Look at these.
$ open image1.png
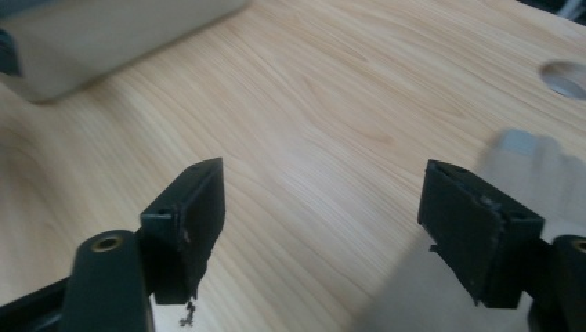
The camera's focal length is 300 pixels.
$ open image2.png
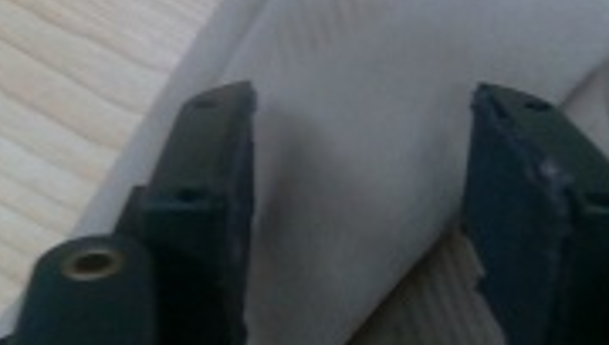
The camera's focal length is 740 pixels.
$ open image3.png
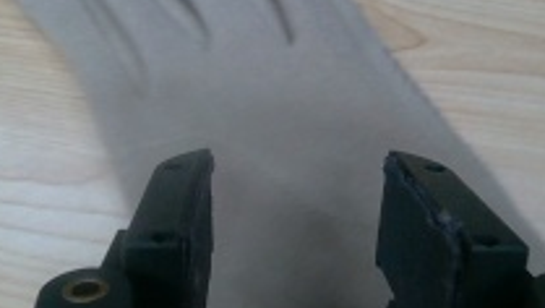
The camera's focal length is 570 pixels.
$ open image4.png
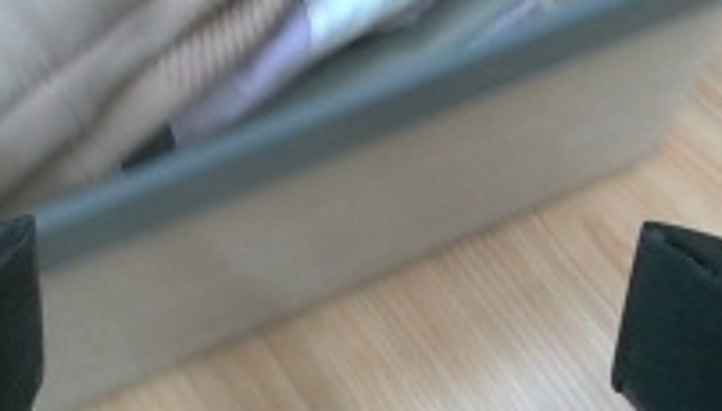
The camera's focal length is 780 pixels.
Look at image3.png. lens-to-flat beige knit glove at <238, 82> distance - 0.158 metres.
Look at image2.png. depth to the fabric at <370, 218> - 0.097 metres.
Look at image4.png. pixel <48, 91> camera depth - 0.159 metres.
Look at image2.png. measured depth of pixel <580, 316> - 0.075 metres.
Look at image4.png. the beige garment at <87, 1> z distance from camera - 0.170 metres.
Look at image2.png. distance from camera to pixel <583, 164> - 0.077 metres.
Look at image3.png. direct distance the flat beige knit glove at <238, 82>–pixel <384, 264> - 0.075 metres.
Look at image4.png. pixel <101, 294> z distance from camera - 0.168 metres.
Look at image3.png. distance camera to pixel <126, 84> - 0.161 metres.
